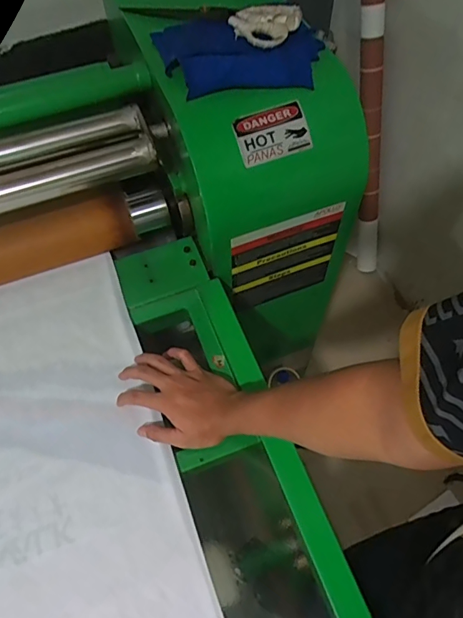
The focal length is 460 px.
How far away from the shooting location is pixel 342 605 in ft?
1.82

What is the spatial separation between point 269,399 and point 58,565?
0.34m

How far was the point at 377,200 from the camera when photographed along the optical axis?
4.890ft

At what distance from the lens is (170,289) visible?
0.77 m

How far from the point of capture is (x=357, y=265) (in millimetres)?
1742

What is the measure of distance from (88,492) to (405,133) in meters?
1.15

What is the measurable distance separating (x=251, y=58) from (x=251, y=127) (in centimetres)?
10.7

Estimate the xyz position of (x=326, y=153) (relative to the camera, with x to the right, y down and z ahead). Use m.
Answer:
(0.154, -0.252, 0.745)

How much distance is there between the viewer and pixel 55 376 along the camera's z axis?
69.6cm

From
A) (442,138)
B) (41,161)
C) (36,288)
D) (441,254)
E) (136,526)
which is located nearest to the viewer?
(136,526)

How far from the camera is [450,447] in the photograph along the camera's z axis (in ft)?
1.06

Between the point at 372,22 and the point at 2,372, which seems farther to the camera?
the point at 372,22

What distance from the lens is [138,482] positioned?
2.042 feet

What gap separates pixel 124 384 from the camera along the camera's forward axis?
68.3 cm

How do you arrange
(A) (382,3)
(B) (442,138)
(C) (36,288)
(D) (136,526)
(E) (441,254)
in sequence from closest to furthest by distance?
(D) (136,526)
(C) (36,288)
(A) (382,3)
(B) (442,138)
(E) (441,254)

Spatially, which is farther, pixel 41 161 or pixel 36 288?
pixel 36 288

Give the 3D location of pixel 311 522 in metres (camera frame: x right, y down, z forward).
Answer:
(0.104, 0.280, 0.605)

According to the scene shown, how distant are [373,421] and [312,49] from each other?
1.774 ft

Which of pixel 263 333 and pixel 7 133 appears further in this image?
pixel 263 333

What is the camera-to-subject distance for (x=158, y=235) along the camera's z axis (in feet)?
2.69

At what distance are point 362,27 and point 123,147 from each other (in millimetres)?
840

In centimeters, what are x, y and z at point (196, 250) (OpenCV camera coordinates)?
(-6.2, -10.3, 80.4)

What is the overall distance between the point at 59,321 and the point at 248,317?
56.5 cm
